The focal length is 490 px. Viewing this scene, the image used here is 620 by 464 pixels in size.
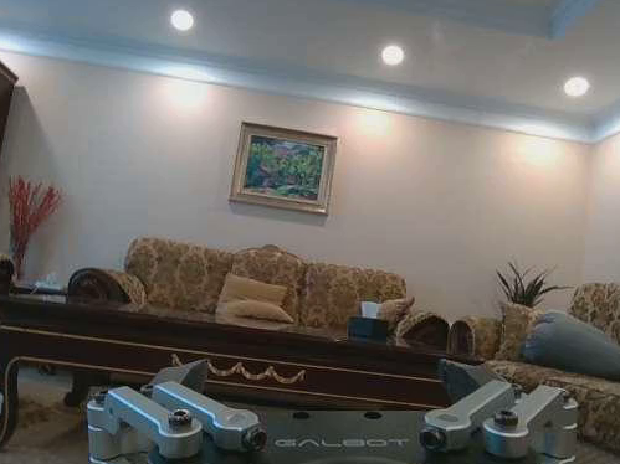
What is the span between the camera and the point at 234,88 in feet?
13.167

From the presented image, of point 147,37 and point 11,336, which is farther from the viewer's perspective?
point 147,37

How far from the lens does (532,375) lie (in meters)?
2.043

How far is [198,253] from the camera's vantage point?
3.508 meters

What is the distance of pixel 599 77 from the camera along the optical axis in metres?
3.650

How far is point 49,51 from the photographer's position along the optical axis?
3.902 metres

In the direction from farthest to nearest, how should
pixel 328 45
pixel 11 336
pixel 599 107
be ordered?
pixel 599 107, pixel 328 45, pixel 11 336

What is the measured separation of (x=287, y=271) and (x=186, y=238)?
2.829 ft

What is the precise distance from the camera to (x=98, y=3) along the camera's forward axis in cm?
348.0

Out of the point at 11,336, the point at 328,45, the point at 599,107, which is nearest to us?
the point at 11,336

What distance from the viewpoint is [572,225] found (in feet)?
13.544

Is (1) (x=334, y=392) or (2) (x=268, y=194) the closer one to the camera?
(1) (x=334, y=392)

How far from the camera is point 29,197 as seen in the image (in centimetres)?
356.6

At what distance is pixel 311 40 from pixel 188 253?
1806mm

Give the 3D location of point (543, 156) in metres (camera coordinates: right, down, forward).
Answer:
(1.993, -0.639, 4.206)

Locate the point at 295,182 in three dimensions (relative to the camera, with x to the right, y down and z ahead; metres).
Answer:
(-0.121, -0.391, 3.941)

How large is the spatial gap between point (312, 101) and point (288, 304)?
1.719m

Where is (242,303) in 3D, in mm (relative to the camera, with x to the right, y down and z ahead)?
(-410, 438, 2952)

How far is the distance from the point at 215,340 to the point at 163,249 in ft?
6.578

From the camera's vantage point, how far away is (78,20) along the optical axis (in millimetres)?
3723

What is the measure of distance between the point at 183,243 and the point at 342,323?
128.4cm

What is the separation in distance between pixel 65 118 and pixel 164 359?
2.966 metres
